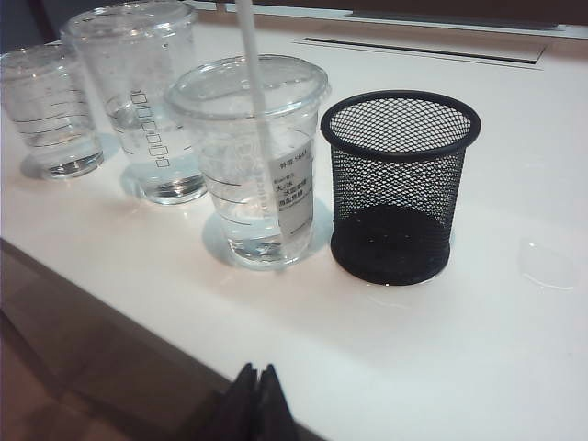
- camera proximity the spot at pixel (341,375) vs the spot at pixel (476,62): The spot at pixel (341,375).
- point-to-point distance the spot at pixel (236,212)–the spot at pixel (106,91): 133 mm.
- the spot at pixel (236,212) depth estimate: 277 mm.
